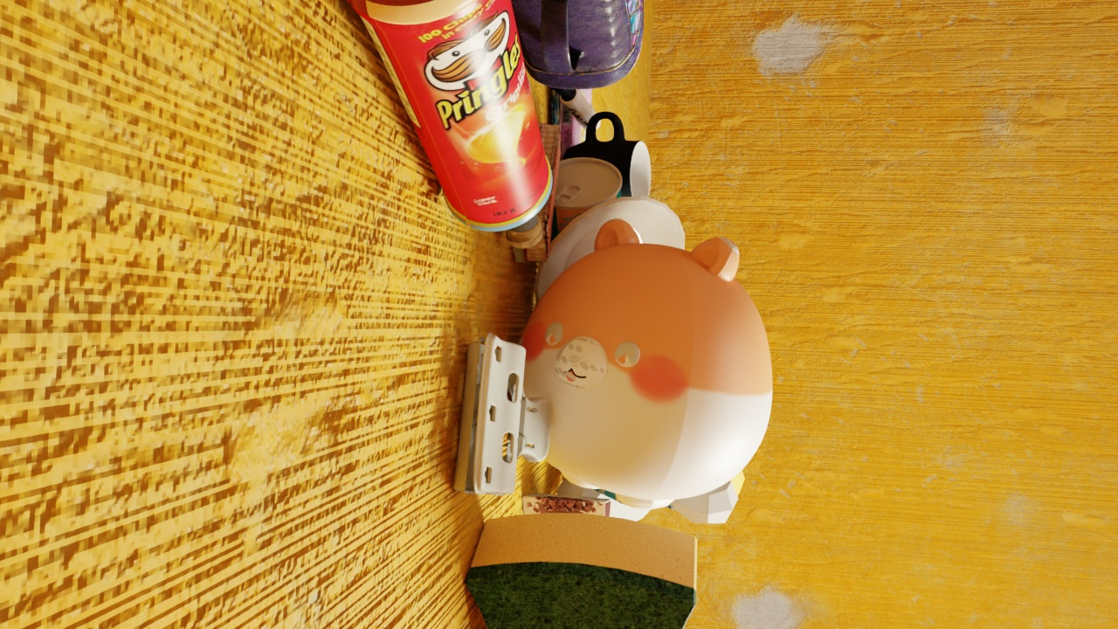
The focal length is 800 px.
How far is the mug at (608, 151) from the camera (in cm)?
100.2
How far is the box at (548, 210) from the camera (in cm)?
86.4
